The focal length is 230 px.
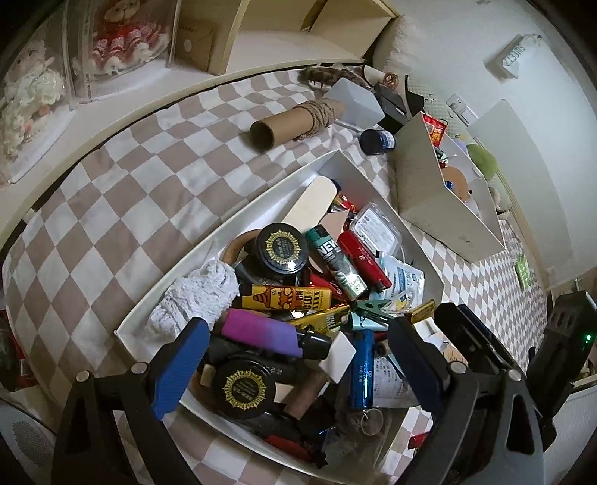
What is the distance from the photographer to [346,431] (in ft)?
0.525

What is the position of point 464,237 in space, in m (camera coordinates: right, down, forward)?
(0.357, -0.040, 0.392)

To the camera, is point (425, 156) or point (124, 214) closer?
point (124, 214)

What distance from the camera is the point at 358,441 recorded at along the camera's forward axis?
15.6 cm

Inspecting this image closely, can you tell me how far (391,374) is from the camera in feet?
0.648

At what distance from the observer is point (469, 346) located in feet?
0.333

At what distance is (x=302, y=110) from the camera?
282 millimetres

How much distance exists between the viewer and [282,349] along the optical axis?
0.510 ft

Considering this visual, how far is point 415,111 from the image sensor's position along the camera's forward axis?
56.9 centimetres

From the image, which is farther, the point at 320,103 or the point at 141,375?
the point at 320,103

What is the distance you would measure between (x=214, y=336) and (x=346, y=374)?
0.123 metres

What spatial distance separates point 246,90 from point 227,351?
15.10 inches

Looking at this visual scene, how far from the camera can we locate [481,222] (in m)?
0.337

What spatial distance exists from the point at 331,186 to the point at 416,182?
0.208 meters

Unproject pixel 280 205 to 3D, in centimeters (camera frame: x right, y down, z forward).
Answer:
(-1.8, -5.7, 25.3)

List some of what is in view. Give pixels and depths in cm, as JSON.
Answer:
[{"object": "green clothespin", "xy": [369, 307], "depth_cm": 22.3}, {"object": "taller white box", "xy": [429, 193], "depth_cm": 33.1}, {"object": "purple stick", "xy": [261, 331], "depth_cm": 15.3}, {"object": "wide white tray", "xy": [231, 220], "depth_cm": 17.3}, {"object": "grey box", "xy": [355, 100], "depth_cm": 33.7}, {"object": "dark blue jar", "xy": [376, 140], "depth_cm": 37.4}]

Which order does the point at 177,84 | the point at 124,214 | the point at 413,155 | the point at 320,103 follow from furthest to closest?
1. the point at 413,155
2. the point at 320,103
3. the point at 177,84
4. the point at 124,214

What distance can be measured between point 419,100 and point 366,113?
442mm
